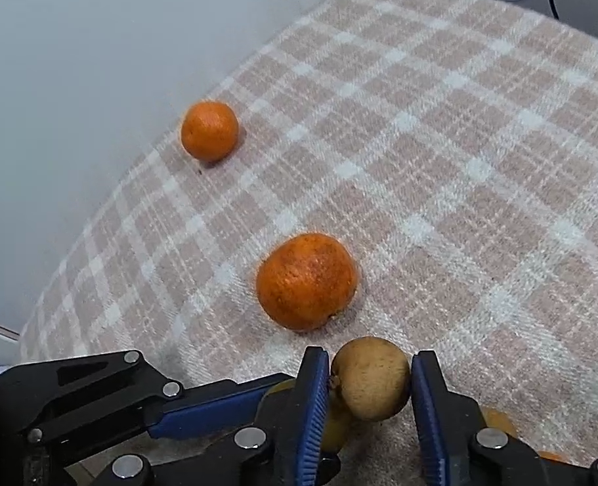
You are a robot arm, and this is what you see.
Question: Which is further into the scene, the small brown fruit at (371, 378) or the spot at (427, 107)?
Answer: The spot at (427, 107)

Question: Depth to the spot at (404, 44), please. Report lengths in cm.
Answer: ~22.3 centimetres

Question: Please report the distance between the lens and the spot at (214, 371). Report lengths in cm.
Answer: ~17.9 centimetres

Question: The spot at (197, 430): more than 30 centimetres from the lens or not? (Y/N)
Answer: N

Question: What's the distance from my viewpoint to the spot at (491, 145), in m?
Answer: ~0.165 metres

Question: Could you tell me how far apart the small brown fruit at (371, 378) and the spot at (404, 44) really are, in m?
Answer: ~0.200 metres

